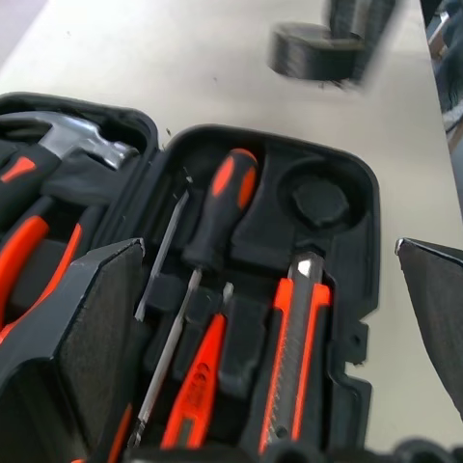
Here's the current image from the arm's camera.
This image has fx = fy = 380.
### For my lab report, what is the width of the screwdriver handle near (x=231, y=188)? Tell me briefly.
For the screwdriver handle near (x=231, y=188), the width is 2.2 centimetres.

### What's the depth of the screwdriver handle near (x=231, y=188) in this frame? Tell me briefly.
Measured from the camera, the screwdriver handle near (x=231, y=188) is 22.1 centimetres away.

